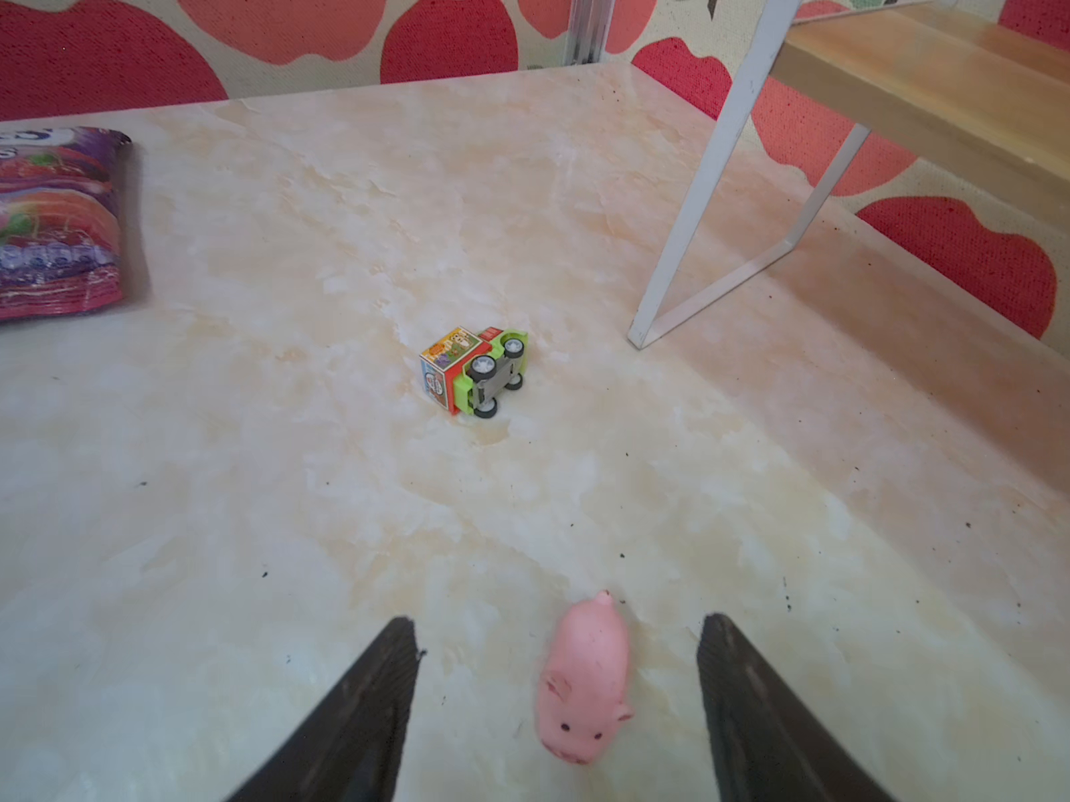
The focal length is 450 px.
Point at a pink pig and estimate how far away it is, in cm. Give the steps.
Position in the image: (583, 709)
Endpoints: (539, 680), (627, 676)
Apparent size = sqrt((627 - 539)^2 + (680 - 676)^2) = 88 px
True size ≈ 3.4 cm
Distance = focal length * true size / apparent size = 450 * 3.4 / 88 = 17.4 cm
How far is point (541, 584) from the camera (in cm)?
19.5
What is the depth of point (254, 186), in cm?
31.7
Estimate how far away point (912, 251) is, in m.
0.435
